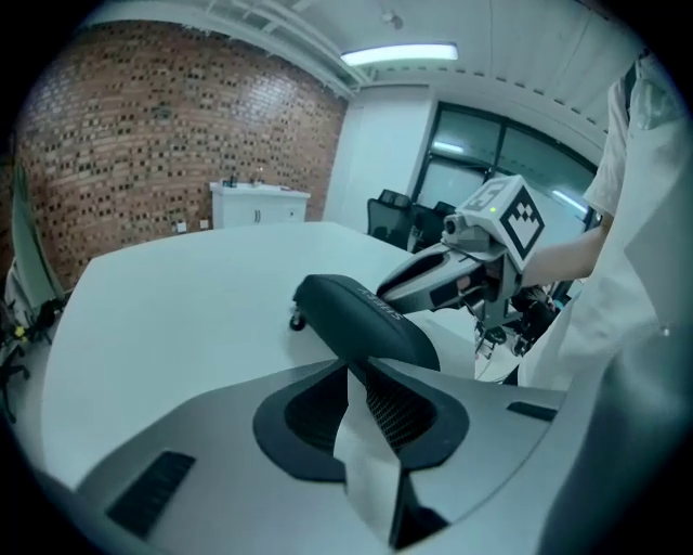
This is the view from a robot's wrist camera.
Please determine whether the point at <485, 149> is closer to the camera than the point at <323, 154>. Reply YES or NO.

YES

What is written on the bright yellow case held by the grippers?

The case held by the grippers is black or dark grey, not bright yellow, and its lettering is hard to make out.

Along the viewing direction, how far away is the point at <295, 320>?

0.18 meters

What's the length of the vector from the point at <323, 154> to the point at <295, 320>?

2.73 meters

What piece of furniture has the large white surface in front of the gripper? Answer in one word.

Table

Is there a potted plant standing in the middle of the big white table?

No, there is no potted plant on the table.

